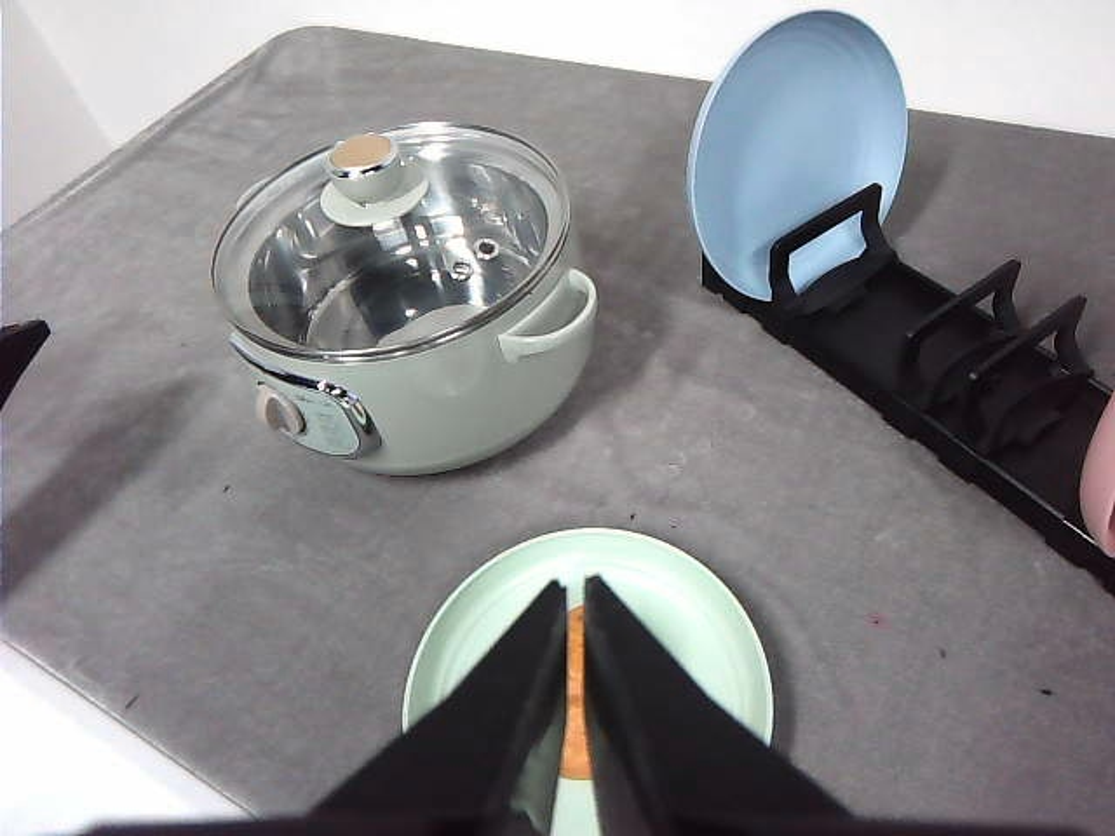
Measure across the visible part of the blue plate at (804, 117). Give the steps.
Physical size ~ 18.8 cm
Edges: (693, 217), (898, 72)
Size in pixels = sqrt((898 - 693)**2 + (217 - 72)**2) = 251 px
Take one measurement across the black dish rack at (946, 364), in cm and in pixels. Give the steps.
Physical size ~ 12.6 cm
Edges: (903, 432), (1016, 282)
Size in pixels = sqrt((1016 - 903)**2 + (432 - 282)**2) = 188 px
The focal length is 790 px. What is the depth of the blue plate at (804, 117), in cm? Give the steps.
Distance = focal length * physical size / size in pixels = 790 * 18.8 / 251 = 59.2 cm
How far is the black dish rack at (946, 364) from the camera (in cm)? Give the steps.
Distance = focal length * physical size / size in pixels = 790 * 12.6 / 188 = 52.9 cm
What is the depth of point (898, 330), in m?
0.580
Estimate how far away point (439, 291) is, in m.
0.636
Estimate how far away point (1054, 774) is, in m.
0.396
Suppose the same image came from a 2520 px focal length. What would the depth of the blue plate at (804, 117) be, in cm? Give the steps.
Distance = focal length * physical size / size in pixels = 2520 * 18.8 / 251 = 188.7 cm
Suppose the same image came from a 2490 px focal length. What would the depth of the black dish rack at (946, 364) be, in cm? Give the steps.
Distance = focal length * physical size / size in pixels = 2490 * 12.6 / 188 = 166.9 cm
